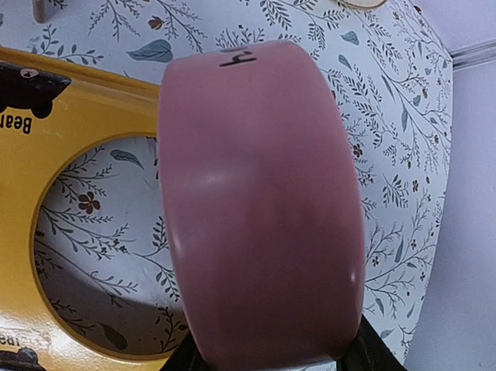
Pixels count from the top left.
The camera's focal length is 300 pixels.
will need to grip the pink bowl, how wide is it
41 mm

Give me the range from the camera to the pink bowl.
59 mm

